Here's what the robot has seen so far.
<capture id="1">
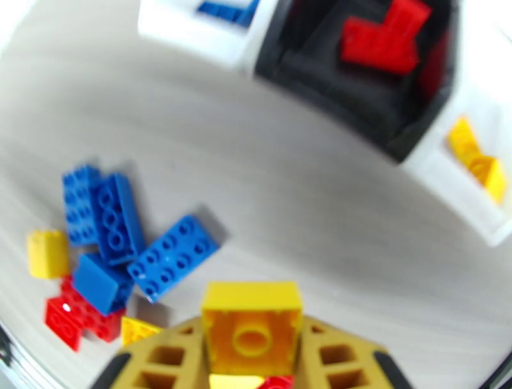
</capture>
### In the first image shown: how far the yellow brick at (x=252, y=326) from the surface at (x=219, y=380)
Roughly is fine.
approx 11 cm

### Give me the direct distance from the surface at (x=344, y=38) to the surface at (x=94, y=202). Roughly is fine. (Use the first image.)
24 cm or so.

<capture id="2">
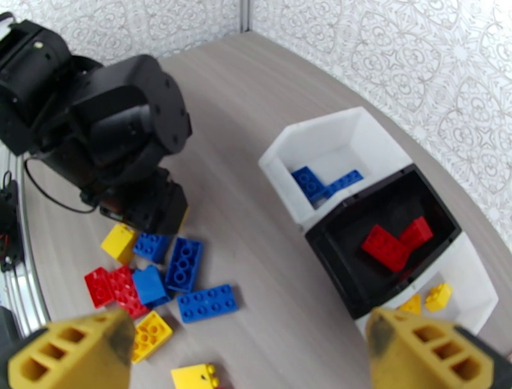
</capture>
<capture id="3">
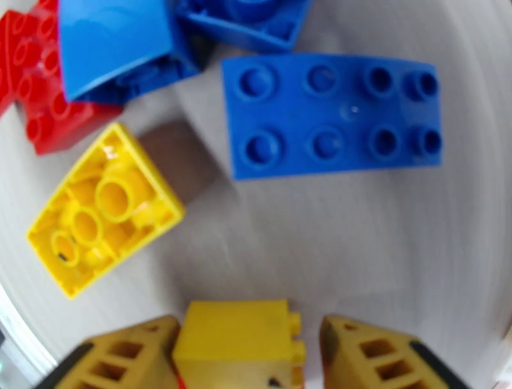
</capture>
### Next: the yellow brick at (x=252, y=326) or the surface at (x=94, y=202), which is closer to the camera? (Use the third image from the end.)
I'd say the yellow brick at (x=252, y=326).

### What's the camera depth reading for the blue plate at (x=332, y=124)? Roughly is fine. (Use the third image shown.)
I'd say 6 cm.

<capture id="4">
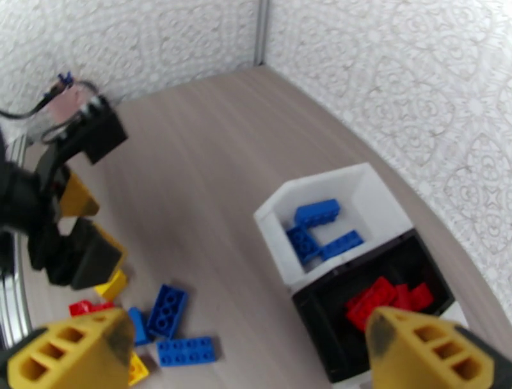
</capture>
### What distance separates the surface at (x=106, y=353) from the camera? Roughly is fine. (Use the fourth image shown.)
Maybe 7 cm.

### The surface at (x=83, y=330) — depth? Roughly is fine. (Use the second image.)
Estimated at 7 cm.

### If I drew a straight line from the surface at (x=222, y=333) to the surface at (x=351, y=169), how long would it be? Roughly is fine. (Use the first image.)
My estimate is 15 cm.

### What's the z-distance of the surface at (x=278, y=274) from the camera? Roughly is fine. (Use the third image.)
About 10 cm from the camera.

